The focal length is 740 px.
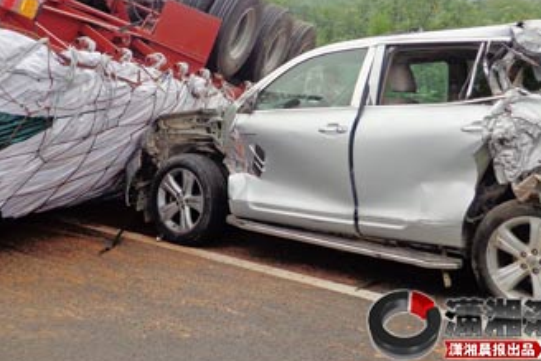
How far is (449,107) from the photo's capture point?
448cm

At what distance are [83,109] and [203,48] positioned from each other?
1.82 metres

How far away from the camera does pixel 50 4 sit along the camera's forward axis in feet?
18.4

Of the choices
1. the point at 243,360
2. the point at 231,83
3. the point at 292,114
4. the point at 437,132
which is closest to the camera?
the point at 243,360

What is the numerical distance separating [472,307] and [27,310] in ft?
8.31

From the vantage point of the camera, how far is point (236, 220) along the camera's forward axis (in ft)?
17.9

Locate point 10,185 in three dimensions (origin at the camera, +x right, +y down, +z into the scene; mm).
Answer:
(-1803, 34, 5050)

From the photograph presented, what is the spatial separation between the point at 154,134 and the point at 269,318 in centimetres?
241

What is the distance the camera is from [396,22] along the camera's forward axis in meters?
15.0

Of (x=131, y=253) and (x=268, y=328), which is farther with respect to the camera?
(x=131, y=253)

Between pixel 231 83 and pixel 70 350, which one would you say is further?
pixel 231 83

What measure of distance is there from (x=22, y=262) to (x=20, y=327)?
125 cm

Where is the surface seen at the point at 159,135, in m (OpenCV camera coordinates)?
(-0.92, -0.37, 6.06)

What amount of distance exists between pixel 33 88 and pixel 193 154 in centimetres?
148

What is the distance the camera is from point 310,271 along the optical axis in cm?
517

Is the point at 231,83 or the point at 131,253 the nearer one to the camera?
the point at 131,253

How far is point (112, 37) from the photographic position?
6186 millimetres

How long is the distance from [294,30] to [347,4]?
10661 millimetres

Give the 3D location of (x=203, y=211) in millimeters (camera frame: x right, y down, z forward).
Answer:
(-507, 235, 5571)

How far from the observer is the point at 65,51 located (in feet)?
16.4

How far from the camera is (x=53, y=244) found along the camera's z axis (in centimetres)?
560

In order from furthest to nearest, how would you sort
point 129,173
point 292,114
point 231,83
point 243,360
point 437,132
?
point 231,83
point 129,173
point 292,114
point 437,132
point 243,360

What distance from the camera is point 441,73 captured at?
15.7 ft
